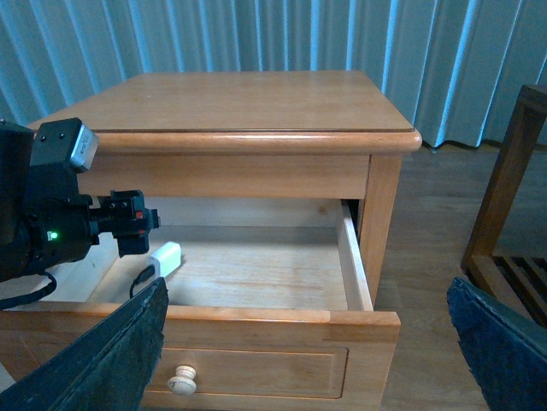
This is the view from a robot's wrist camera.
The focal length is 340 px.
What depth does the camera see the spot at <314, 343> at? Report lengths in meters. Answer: 0.28
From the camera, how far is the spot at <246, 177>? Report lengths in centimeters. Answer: 42
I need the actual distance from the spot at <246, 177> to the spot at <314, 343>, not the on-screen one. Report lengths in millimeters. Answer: 214
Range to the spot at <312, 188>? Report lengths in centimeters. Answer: 42
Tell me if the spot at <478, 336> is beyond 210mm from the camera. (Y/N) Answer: N
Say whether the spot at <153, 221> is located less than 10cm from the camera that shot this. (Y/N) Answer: N
